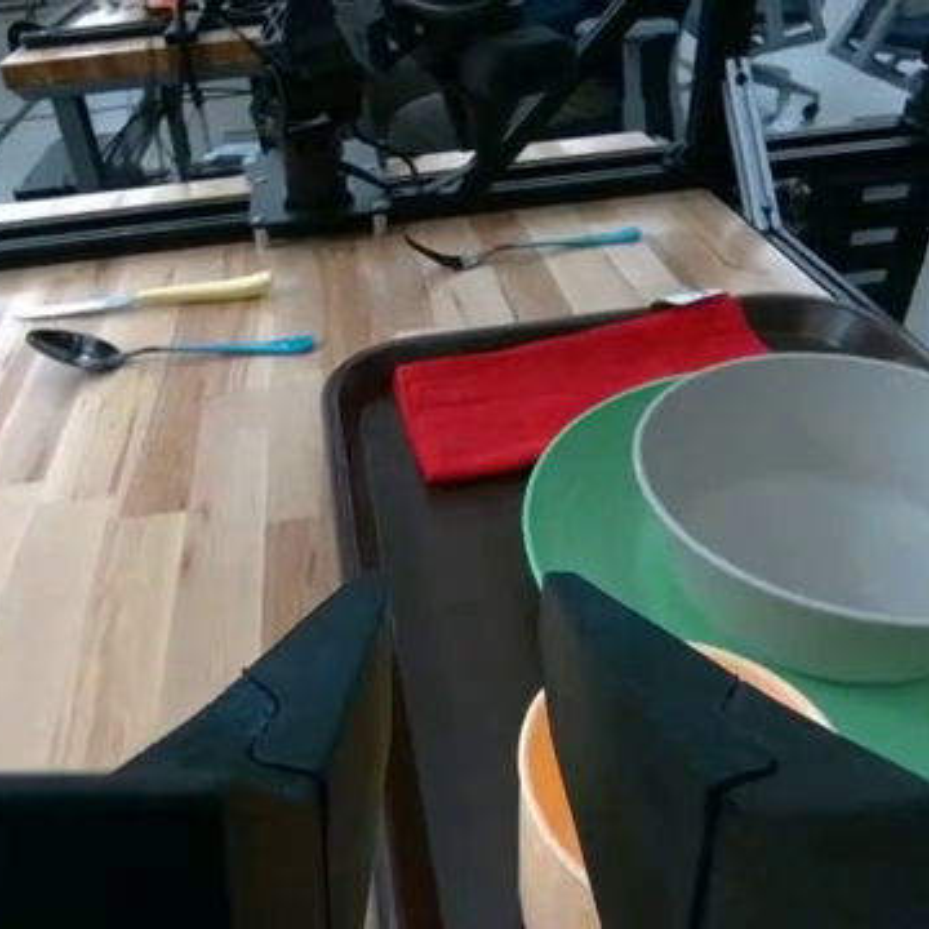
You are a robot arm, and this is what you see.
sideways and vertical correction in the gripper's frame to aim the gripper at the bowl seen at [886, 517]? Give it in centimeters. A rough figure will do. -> 22 centimeters to the right, 10 centimeters down.
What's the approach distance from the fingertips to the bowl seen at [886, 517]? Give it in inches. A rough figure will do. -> ~10 inches.
